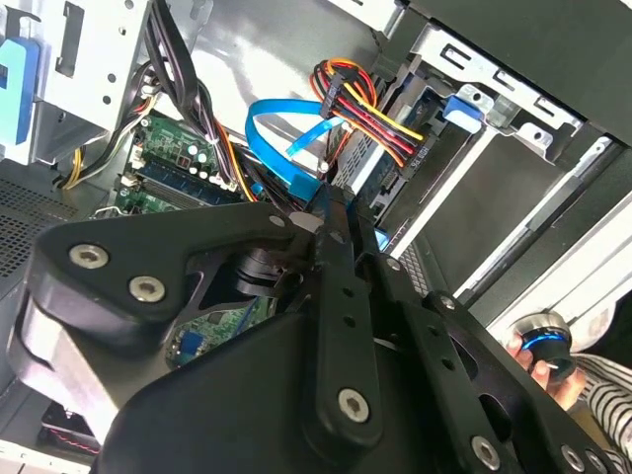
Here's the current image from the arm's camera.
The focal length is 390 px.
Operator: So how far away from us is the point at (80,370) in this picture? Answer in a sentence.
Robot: I'd say 65mm.
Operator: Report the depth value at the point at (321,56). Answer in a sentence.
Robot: Its depth is about 308mm.
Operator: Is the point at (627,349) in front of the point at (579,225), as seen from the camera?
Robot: no
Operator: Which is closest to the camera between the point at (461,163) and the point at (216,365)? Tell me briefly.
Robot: Looks like the point at (216,365).
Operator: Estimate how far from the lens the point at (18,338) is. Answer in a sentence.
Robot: Its depth is about 74mm.
